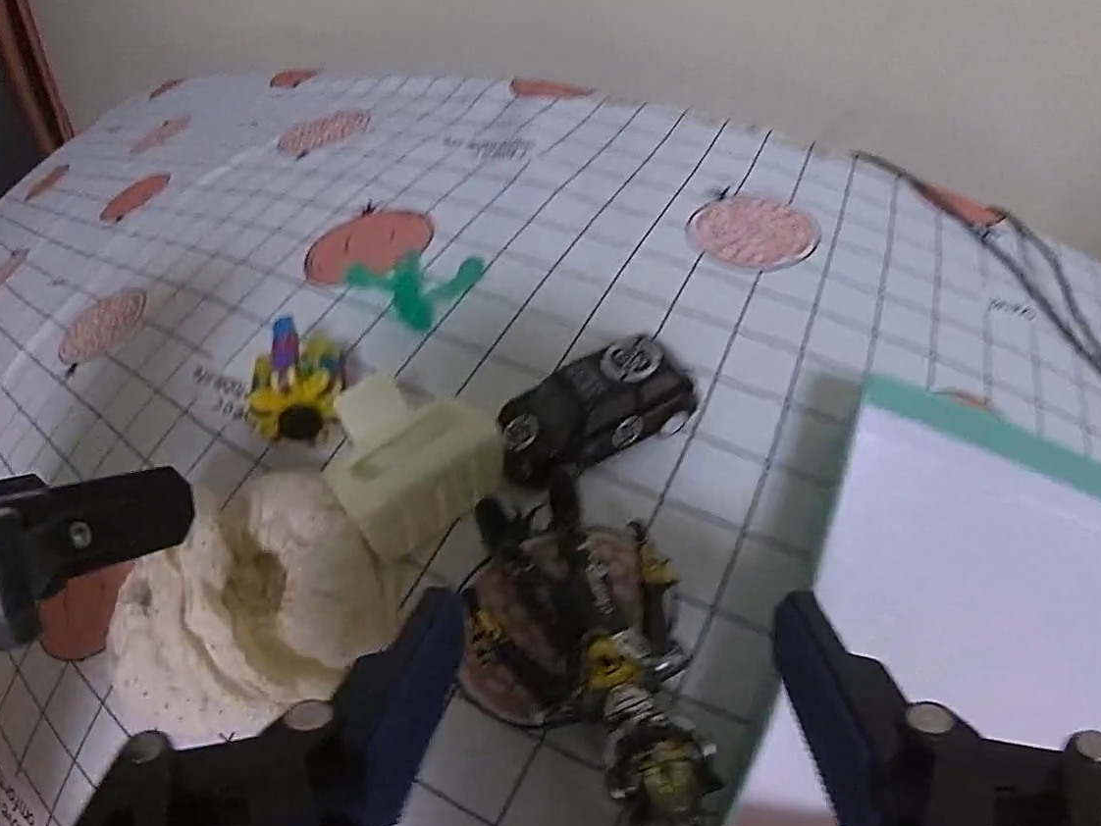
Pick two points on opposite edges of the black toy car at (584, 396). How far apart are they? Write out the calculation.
Physical size ≈ 3.5 cm
Endpoints: (569, 361), (611, 457)
Size in the image = √((611 − 569)² + (457 − 361)²) = 105 px
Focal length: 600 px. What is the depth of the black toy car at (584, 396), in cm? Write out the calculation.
Distance from the camera = focal length × physical size ÷ size in the image = 600 × 3.5 ÷ 105 = 20.0 cm
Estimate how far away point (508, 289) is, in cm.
26.2
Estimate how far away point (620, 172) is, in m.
0.320
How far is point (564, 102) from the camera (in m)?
0.373
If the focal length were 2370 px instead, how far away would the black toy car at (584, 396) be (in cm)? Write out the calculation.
Distance from the camera = focal length × physical size ÷ size in the image = 2370 × 3.5 ÷ 105 = 79.0 cm
